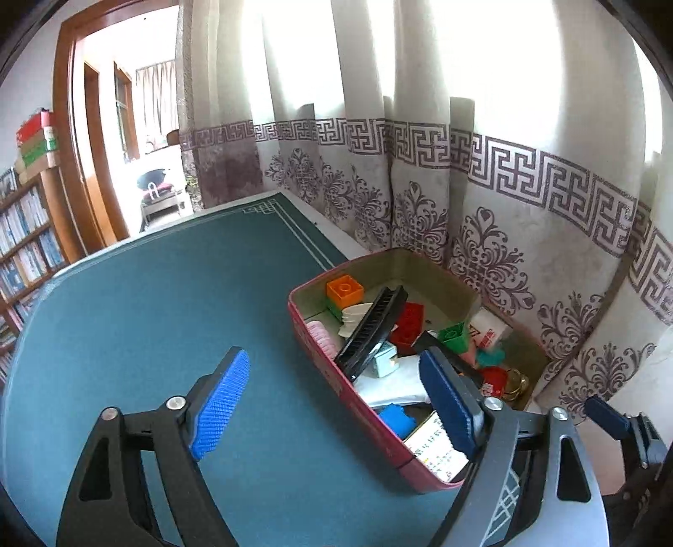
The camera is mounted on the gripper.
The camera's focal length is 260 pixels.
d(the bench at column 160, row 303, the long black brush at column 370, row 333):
33 cm.
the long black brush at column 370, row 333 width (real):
3 cm.
